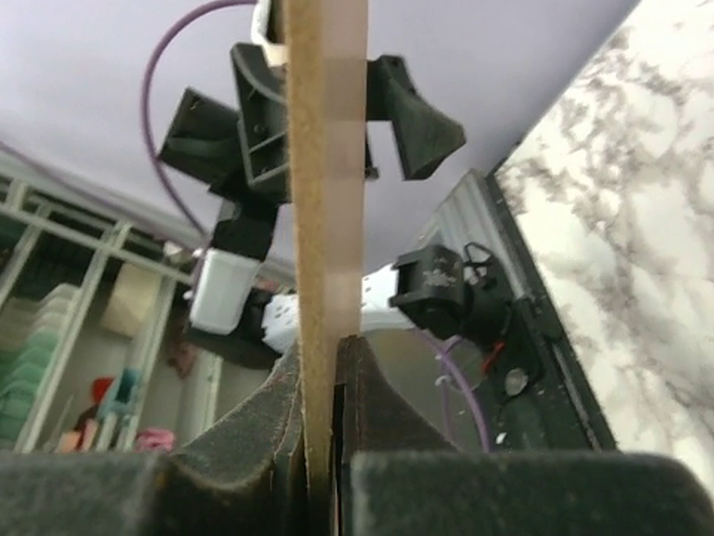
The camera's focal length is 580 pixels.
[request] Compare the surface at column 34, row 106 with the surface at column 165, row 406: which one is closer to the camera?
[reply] The surface at column 34, row 106
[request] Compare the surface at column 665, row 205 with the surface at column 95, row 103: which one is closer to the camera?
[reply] The surface at column 665, row 205
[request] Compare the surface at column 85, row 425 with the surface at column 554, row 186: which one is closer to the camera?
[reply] The surface at column 554, row 186
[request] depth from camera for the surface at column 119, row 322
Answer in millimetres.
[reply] About 2828 mm
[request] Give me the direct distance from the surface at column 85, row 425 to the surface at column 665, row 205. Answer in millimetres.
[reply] About 2517 mm
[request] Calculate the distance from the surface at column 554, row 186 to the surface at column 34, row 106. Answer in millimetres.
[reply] About 682 mm
